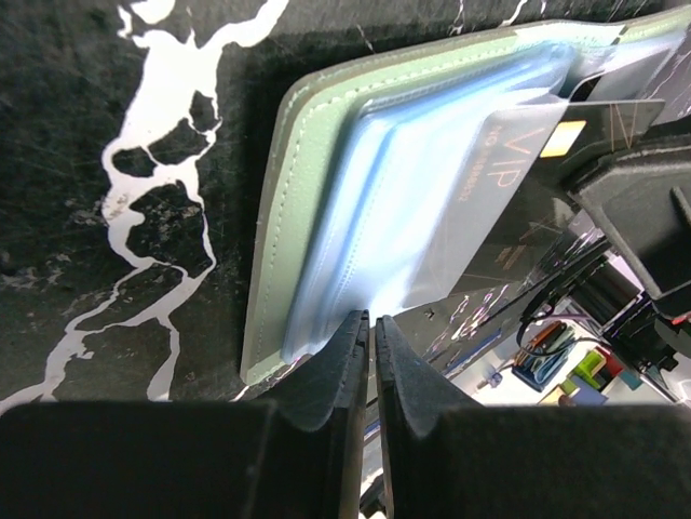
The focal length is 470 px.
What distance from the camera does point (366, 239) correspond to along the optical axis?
108 mm

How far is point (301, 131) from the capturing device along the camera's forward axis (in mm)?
77

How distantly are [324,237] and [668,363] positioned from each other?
1.568 feet

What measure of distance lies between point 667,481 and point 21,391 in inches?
3.91

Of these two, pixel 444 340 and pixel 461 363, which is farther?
pixel 461 363

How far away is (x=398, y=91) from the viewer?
3.26 inches

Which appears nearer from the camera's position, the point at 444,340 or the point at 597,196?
the point at 597,196

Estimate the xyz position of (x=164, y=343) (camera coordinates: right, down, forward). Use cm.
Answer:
(-4.0, 1.8, 10.5)

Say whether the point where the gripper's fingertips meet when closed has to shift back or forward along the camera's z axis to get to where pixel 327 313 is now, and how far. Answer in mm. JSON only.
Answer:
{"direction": "back", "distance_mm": 20}

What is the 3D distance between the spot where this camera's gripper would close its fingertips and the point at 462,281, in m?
0.047

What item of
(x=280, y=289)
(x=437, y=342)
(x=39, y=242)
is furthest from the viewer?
(x=437, y=342)

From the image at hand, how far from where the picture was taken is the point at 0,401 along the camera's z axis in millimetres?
86

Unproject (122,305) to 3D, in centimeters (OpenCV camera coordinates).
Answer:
(-4.0, 0.8, 8.7)

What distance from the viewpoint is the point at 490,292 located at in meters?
0.296

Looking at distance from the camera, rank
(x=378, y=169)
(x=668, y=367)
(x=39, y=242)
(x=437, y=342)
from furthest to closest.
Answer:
(x=668, y=367), (x=437, y=342), (x=378, y=169), (x=39, y=242)

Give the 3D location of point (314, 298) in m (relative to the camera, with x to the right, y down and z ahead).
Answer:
(-0.008, 0.010, 0.119)

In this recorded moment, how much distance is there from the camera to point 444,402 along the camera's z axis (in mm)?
77

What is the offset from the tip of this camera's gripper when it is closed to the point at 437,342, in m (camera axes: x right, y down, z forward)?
(0.054, 0.036, 0.159)

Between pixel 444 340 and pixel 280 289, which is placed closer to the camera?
pixel 280 289

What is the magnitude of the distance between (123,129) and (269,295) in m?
0.054

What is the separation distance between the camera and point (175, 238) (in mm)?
83

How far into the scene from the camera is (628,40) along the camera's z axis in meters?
0.120

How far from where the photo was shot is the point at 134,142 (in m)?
0.065

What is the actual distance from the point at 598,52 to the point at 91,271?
124 mm

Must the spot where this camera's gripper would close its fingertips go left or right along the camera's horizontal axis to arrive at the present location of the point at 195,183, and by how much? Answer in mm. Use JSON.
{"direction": "left", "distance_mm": 32}

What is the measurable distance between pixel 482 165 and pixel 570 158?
0.032 metres

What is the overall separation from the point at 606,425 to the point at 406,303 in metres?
0.128
